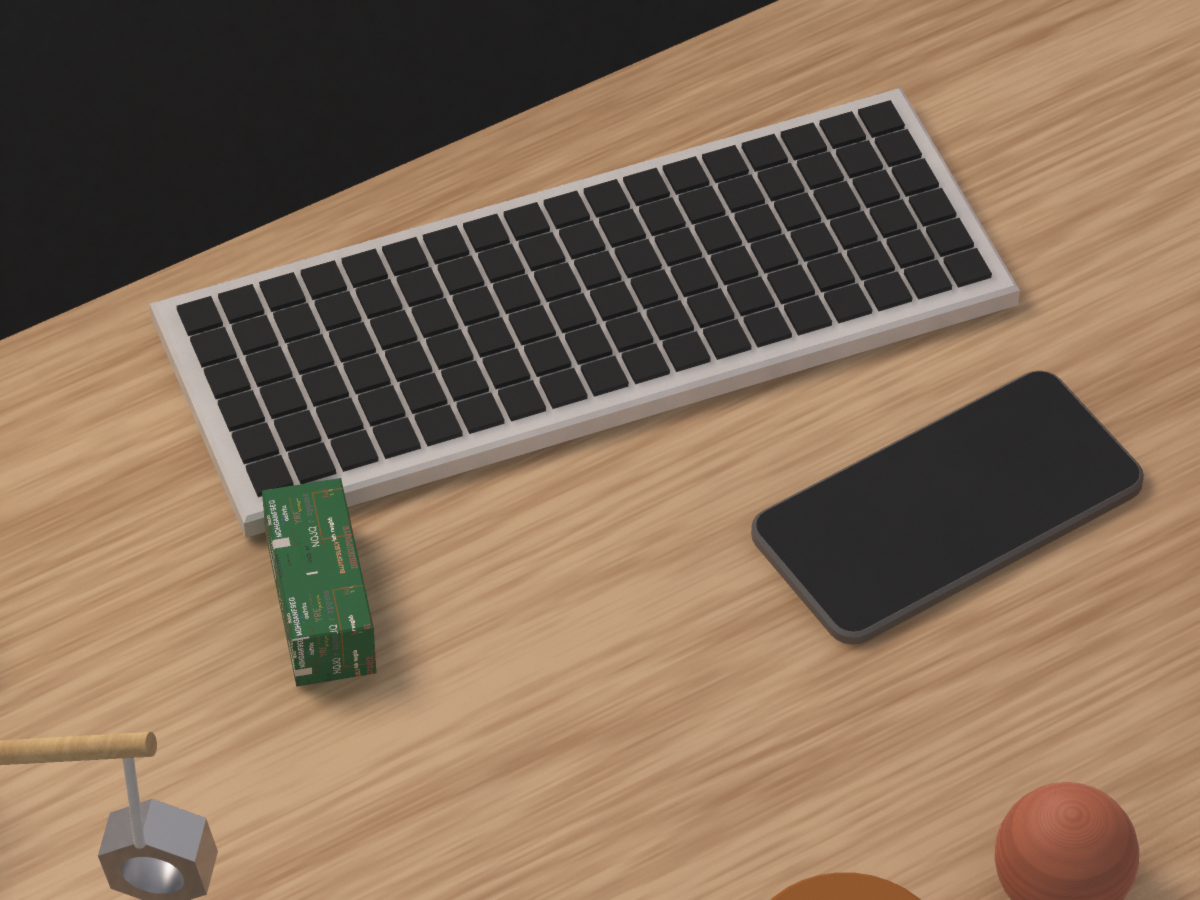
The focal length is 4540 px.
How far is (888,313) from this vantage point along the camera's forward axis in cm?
198.0

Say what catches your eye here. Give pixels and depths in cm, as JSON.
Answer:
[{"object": "ball", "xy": [1066, 846], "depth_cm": 176.0}, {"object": "keyboard", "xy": [581, 306], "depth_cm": 197.8}]

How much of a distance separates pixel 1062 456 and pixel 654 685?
20.9cm

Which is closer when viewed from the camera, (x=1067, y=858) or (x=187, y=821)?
(x=187, y=821)

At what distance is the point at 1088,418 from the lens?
1951 mm

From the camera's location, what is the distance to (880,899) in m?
1.695

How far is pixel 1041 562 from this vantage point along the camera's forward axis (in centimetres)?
191.3

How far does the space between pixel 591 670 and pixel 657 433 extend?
0.129 metres

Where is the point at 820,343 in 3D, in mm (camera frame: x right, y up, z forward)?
(96, 46, 1970)

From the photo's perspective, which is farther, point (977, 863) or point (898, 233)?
point (898, 233)

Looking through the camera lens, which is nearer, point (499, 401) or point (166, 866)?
point (166, 866)

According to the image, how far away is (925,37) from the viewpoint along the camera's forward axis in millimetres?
2103

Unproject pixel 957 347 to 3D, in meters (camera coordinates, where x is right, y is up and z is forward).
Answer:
(0.156, 0.045, 1.987)

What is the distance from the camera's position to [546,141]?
2.062m

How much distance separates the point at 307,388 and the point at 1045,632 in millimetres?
332

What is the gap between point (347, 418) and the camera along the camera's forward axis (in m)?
1.939

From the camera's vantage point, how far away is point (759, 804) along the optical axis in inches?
72.31

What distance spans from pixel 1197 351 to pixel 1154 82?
16.1cm
